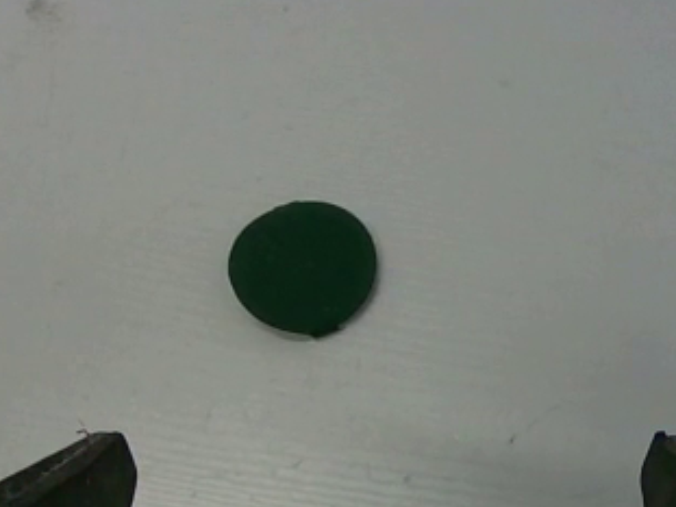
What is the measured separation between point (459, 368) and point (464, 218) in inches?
2.26

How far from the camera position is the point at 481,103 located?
0.332m

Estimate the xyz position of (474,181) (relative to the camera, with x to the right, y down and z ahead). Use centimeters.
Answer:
(5.0, -2.6, 31.6)

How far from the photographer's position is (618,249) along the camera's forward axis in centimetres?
29.6

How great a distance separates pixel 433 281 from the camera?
11.81 inches

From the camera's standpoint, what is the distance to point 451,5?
1.168 ft

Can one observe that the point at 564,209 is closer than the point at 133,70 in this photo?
Yes

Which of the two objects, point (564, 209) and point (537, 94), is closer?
point (564, 209)

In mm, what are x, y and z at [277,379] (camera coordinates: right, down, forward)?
(-21, 43, 291)

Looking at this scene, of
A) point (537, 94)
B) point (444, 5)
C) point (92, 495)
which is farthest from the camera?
point (444, 5)

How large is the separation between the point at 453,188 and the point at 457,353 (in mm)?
65

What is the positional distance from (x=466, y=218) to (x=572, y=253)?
4.0 cm

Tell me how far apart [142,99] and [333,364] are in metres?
0.140

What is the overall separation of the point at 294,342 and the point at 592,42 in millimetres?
167

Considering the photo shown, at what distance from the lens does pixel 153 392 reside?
29.4 centimetres

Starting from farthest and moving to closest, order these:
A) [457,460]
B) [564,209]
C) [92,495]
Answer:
[564,209] > [457,460] > [92,495]

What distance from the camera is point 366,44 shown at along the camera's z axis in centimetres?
35.2

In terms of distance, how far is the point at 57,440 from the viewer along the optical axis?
0.955 feet

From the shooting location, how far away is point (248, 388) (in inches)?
11.45

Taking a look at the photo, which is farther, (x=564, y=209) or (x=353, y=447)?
(x=564, y=209)

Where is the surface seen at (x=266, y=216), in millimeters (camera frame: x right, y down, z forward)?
(-26, -13, 314)

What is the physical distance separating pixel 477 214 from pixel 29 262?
167 mm

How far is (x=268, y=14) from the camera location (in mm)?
366
